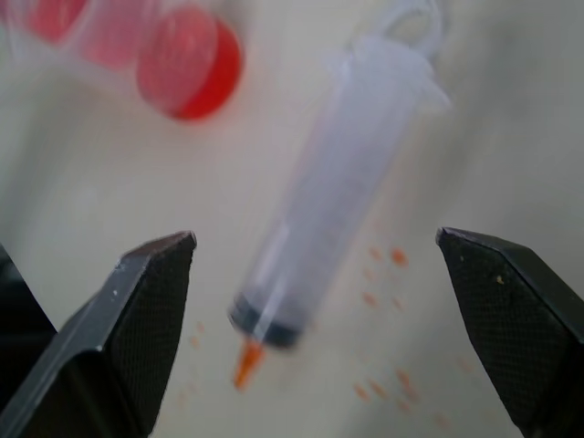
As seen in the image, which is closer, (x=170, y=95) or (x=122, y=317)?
(x=122, y=317)

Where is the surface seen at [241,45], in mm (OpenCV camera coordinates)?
(-28, -102, 212)

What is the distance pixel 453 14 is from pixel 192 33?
13.3 centimetres

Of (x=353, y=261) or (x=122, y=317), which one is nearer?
(x=122, y=317)

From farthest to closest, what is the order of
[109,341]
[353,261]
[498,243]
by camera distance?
[353,261] → [498,243] → [109,341]

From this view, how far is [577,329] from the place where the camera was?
5.7 cm

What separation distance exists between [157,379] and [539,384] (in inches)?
2.87

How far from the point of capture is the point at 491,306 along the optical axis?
7.7 cm

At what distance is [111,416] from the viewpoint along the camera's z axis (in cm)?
6.0

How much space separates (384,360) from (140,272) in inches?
4.62

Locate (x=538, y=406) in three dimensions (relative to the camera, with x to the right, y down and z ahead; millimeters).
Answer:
(46, 35, 65)

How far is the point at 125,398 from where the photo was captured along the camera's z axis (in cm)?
6.1

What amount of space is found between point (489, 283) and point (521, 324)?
0.037 feet

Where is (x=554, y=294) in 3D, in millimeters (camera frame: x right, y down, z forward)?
(48, 14, 64)

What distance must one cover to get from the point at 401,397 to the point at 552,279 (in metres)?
0.10

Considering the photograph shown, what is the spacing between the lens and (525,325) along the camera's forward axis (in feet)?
0.22

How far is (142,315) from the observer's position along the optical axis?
6.6 cm

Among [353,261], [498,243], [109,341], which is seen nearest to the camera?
[109,341]

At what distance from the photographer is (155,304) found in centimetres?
7.2

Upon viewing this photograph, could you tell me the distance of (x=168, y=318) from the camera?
0.257 feet

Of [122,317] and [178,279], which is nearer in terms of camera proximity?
[122,317]

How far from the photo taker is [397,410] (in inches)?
5.68
